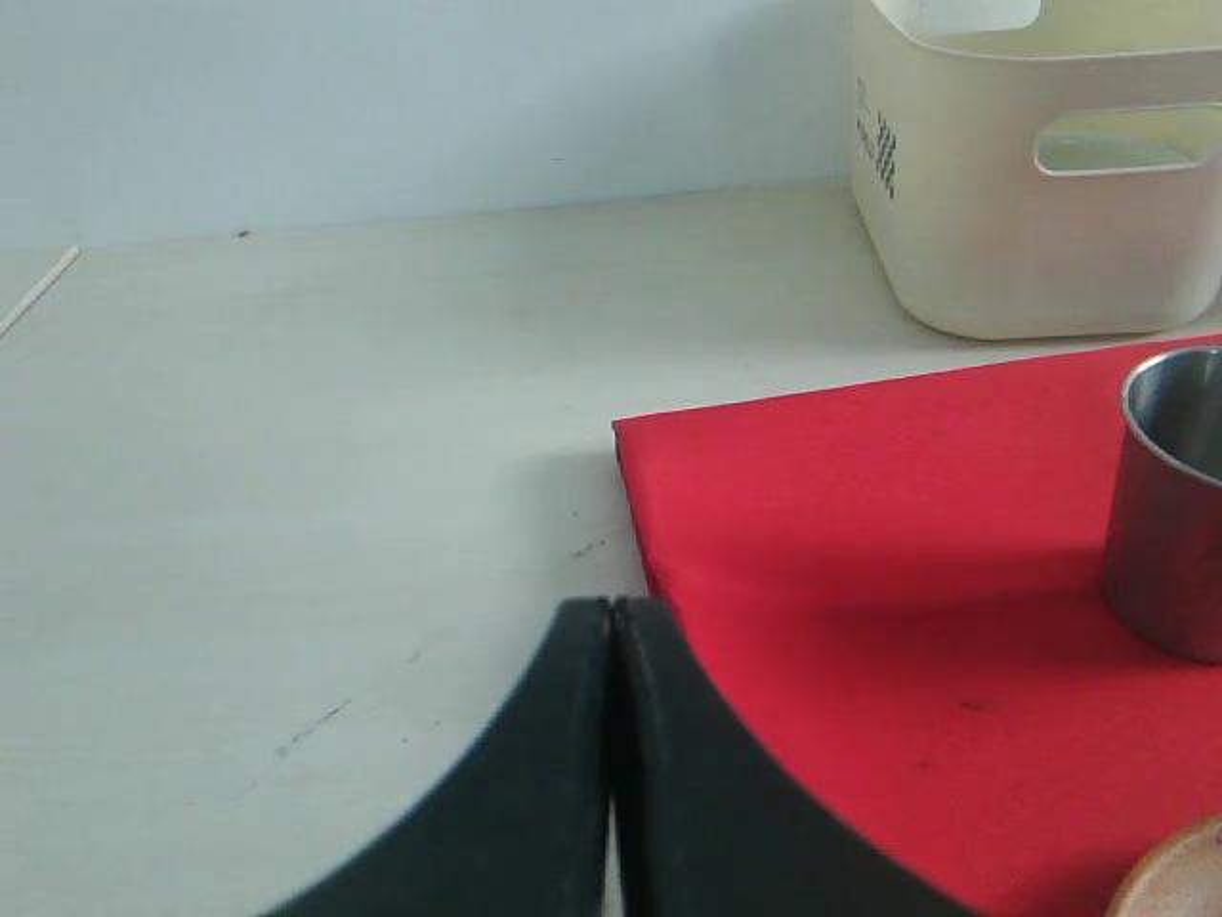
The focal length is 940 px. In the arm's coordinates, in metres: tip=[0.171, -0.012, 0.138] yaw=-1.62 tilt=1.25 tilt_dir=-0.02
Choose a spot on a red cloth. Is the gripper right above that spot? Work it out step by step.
Red cloth: at (871, 554)
Spot straight below the gripper: below the image
Error right in the image ≈ 0.082 m
Error up in the image ≈ 0.165 m
Image right, in the arm's axes = (cos(yaw), sin(yaw)) = (cos(-1.62), sin(-1.62)) = (-0.049, -0.999)
Image up, in the arm's axes = (-sin(yaw), cos(yaw)) = (0.999, -0.049)
Move = error right · image right + error up · image up = 0.082 · (-0.049, -0.999) + 0.165 · (0.999, -0.049) = (0.161, -0.090) m
Target = tip + move = (0.171, -0.012) + (0.161, -0.090) = (0.332, -0.102) m
Distance to move = √(0.161² + (-0.090)²) = 0.184 m
Lined up (within 0.02 m)? 0.184 ≥ 0.02, so no
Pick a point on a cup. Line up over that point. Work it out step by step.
Cup: at (1165, 530)
Spot straight below the gripper: below the image
Error right in the image ≈ 0.154 m
Error up in the image ≈ 0.125 m
Image right, in the arm's axes = (cos(yaw), sin(yaw)) = (cos(-1.62), sin(-1.62)) = (-0.049, -0.999)
Image up, in the arm's axes = (-sin(yaw), cos(yaw)) = (0.999, -0.049)
Move = error right · image right + error up · image up = 0.154 · (-0.049, -0.999) + 0.125 · (0.999, -0.049) = (0.117, -0.160) m
Target = tip + move = (0.171, -0.012) + (0.117, -0.160) = (0.288, -0.172) m
Distance to move = √(0.117² + (-0.160)²) = 0.198 m
Already lined up (within 0.02 m)? 0.198 ≥ 0.02, so no
